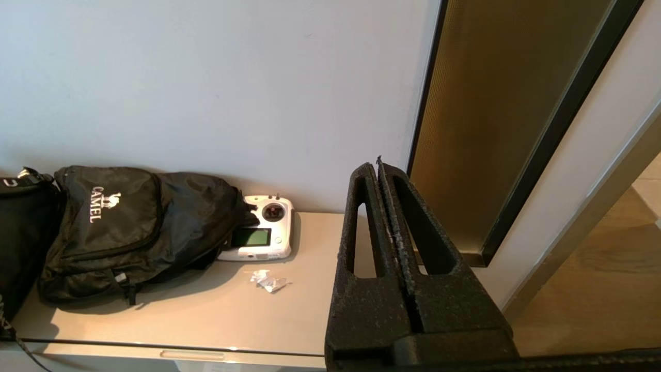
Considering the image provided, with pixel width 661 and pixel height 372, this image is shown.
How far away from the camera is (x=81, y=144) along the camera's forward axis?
2.522 ft

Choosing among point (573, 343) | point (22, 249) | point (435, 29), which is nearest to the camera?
point (435, 29)

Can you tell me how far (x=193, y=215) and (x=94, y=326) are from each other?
290 millimetres

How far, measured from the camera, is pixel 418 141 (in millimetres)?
722

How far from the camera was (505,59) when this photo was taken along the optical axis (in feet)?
1.966

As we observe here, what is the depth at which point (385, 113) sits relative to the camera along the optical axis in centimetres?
67.3

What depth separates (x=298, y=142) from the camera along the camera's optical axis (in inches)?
28.98

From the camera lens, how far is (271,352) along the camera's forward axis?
0.639 m

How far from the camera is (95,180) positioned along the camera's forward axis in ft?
2.476

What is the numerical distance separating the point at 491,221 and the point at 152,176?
909 mm

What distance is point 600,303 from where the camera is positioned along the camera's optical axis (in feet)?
5.226

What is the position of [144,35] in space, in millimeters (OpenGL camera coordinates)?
(-329, 267, -579)

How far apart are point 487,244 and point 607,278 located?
1145mm

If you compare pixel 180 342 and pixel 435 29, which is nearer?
pixel 435 29

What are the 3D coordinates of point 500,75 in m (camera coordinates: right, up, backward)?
(0.314, 0.210, -0.623)

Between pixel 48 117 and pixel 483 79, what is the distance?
0.906 metres

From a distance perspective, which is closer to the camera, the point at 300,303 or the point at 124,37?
the point at 124,37

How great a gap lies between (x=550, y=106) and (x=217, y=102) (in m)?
0.672

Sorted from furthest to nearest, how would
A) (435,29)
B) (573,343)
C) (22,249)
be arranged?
1. (573,343)
2. (22,249)
3. (435,29)

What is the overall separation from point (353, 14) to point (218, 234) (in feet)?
1.629

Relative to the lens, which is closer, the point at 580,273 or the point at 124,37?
the point at 124,37

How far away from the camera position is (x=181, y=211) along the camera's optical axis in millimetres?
735

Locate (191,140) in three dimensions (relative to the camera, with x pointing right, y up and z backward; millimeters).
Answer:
(-315, 105, -745)
